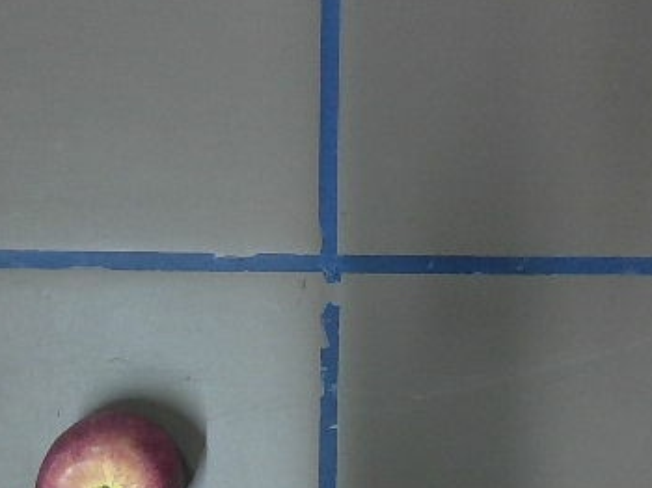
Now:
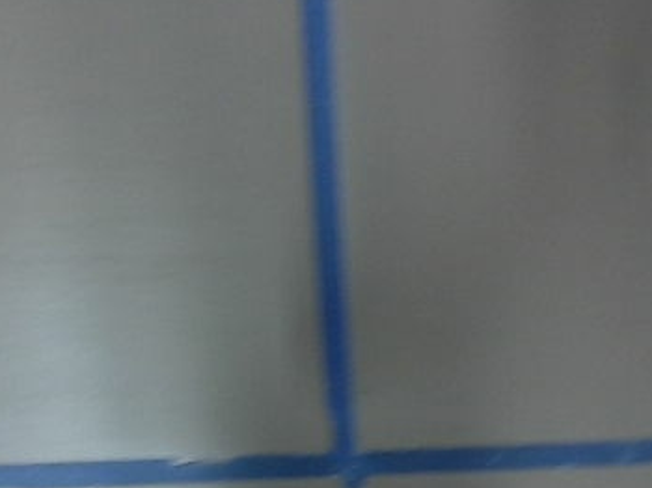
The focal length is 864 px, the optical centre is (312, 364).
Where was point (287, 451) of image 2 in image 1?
[289, 252]
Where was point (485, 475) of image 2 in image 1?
[423, 277]
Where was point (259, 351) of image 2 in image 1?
[274, 181]
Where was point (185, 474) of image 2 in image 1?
[221, 264]
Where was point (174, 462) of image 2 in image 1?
[214, 256]
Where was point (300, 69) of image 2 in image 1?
out of view
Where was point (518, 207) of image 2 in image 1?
[450, 91]
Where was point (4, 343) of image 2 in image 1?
[106, 167]
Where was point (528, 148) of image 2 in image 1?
[458, 52]
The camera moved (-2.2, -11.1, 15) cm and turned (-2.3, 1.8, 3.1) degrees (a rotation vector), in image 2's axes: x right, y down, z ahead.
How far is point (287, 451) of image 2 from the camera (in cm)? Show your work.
Match in image 1: (289, 252)
Lens distortion: small
Without the rotation = (289, 252) rotated by (2.3, -1.8, -3.1) degrees = (255, 219)
Shift in y = 219 - 451 = -232 px
Pixels from centre = 219 - 364 = -145 px
Depth = (focal length · move down - pixels from centre · move ahead) / shift = (864 · (-11.1) - (-145) · 15) / (-232) = (-9590.4 - (-2175)) / (-232) = -7415.4 / (-232) = 32.0 cm
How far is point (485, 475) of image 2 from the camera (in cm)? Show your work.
Match in image 1: (423, 277)
Lens distortion: small
Without the rotation = (423, 277) rotated by (2.3, -1.8, -3.1) degrees = (390, 237)
Shift in y = 237 - 475 = -238 px
Pixels from centre = 237 - 364 = -127 px
Depth = (focal length · move down - pixels from centre · move ahead) / shift = (864 · (-11.1) - (-127) · 15) / (-238) = (-9590.4 - (-1905)) / (-238) = -7685.4 / (-238) = 32.3 cm
